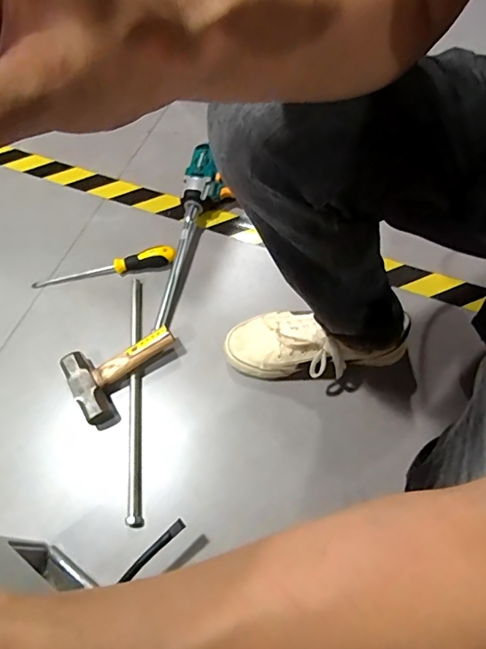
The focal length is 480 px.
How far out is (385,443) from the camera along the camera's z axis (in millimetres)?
658

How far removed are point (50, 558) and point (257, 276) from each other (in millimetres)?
496

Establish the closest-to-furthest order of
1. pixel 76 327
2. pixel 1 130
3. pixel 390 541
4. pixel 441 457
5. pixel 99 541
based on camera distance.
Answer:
pixel 1 130
pixel 390 541
pixel 441 457
pixel 99 541
pixel 76 327

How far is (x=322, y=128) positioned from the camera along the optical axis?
1.100ft

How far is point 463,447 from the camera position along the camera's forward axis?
0.419 metres

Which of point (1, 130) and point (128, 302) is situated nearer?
point (1, 130)

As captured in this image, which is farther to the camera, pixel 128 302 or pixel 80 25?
pixel 128 302

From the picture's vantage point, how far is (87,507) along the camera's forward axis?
657 millimetres

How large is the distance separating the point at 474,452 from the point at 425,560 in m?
0.227

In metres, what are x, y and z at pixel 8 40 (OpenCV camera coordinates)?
(-0.070, -0.085, 0.142)

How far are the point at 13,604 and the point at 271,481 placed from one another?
0.482 meters

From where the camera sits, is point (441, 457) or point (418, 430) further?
point (418, 430)

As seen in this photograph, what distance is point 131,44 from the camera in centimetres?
15.5

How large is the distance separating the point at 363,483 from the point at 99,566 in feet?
1.165

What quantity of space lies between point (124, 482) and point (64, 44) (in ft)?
2.000

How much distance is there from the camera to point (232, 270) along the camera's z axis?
0.814 meters

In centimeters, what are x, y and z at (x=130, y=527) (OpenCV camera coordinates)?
(-14.6, 26.4, 63.2)

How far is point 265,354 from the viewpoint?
0.685 metres

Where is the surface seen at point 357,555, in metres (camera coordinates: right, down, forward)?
(0.053, 0.106, 0.222)

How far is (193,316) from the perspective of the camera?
77.2 cm

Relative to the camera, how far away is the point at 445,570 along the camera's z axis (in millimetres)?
207

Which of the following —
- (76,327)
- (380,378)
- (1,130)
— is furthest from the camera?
(76,327)

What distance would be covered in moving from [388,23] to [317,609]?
1.050 feet
